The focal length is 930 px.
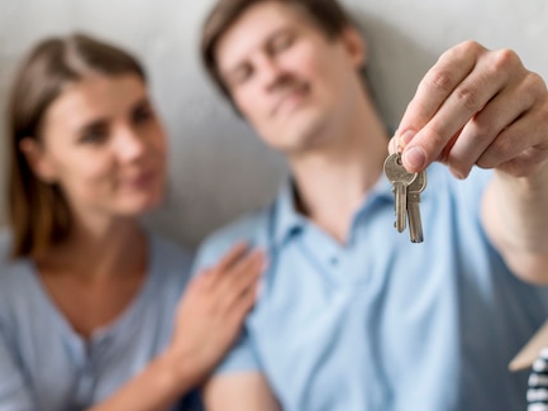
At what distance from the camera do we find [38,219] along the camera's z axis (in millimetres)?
1074

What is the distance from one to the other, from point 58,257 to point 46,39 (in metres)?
0.25

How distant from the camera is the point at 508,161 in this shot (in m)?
0.62

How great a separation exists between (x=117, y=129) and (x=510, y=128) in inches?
21.2

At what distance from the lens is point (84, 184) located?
101 centimetres

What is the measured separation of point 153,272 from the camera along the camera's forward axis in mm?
1074

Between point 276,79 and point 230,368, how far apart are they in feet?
0.99

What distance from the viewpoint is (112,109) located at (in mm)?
1004

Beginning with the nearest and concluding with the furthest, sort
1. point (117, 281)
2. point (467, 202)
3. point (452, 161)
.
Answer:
1. point (452, 161)
2. point (467, 202)
3. point (117, 281)

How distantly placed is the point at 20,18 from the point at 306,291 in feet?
1.70

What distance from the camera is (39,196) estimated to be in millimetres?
1074

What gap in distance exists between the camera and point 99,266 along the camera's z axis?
1.08 meters

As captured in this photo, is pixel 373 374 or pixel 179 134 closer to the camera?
pixel 373 374

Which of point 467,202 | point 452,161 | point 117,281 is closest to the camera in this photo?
point 452,161

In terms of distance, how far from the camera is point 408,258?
902 millimetres

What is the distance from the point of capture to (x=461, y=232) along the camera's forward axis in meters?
0.89

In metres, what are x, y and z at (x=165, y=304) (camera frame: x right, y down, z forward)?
(-0.12, 0.11, 1.06)

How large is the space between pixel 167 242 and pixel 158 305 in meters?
0.09

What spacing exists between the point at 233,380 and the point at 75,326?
0.20 meters

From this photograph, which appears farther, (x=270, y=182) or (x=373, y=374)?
(x=270, y=182)

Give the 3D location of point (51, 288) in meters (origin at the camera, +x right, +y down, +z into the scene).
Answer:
(-0.26, 0.10, 1.06)

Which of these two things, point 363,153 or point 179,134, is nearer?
point 363,153

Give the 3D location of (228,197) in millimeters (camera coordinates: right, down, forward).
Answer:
(-55, -9, 1132)
